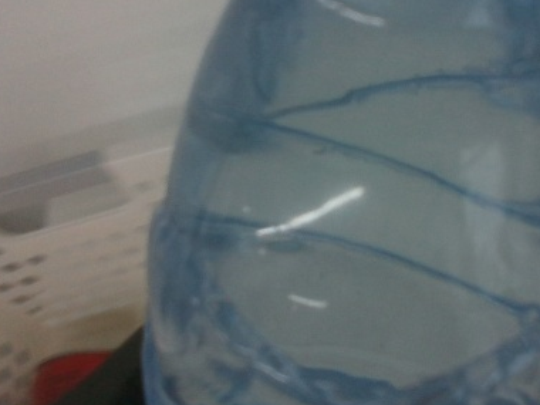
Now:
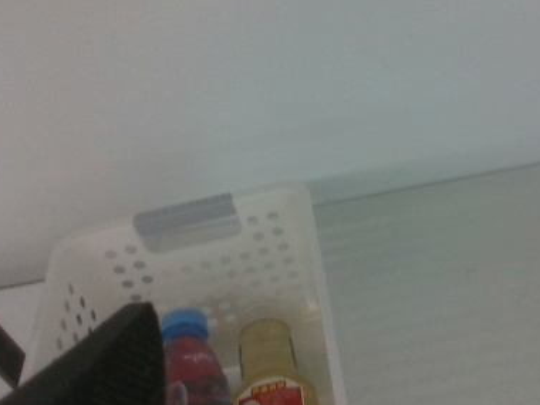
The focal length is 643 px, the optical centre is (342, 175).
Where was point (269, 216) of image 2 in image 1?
[167, 180]
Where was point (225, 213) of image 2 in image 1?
[94, 183]
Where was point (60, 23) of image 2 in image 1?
out of view
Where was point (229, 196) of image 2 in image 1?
[96, 158]
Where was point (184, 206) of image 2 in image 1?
[38, 173]
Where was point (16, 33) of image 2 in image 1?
out of view
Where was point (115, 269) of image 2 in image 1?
out of view
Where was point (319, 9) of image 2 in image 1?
out of view
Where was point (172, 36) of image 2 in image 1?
out of view
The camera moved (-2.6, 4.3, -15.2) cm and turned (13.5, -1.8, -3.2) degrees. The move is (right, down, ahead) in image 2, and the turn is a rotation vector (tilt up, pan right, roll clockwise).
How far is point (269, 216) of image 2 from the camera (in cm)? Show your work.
Match in image 1: (167, 180)
Lens distortion: small
Corrected for the turn = (167, 180) rotated by (-13.5, 1.8, 3.2) degrees = (180, 324)
Disparity in y = 324 − 216 = 108 px
Pixels from centre = 324 − 175 = 149 px
Depth = (focal length × move down − pixels from centre × move ahead) ÷ disparity = (643 × 4.3 − 149 × (-15.2)) ÷ 108 = (2764.9 − (-2264.8)) ÷ 108 = 5029.7 ÷ 108 = 46.6 cm
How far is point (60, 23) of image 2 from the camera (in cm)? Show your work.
Match in image 1: out of view, so can't triangulate
Depth by eye ≈ 49.9 cm
